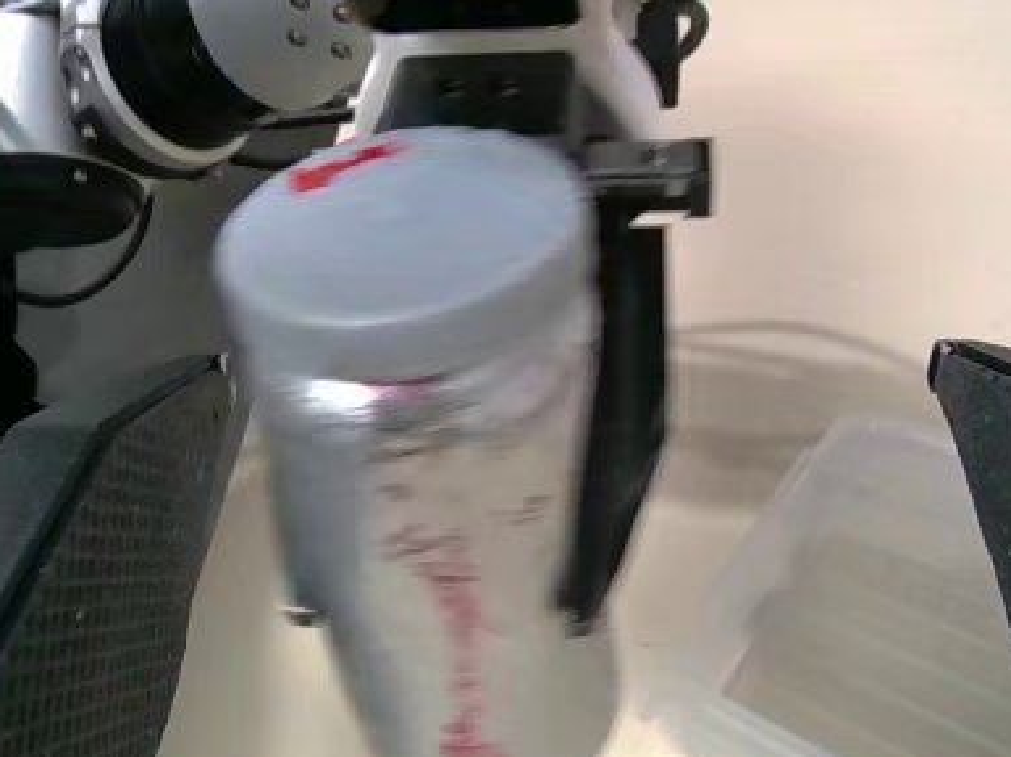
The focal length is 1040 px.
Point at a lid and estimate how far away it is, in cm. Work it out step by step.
Pixel: (403, 253)
Edge pixels: (222, 292), (590, 218)
Size in the image = √((590 - 222)² + (292 - 218)²) = 375 px
Actual size ≈ 4.3 cm
Depth = focal length · actual size / size in the image = 1040 · 4.3 / 375 = 11.9 cm
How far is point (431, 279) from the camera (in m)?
0.112
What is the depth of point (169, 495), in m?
0.082
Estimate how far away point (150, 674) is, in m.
0.077
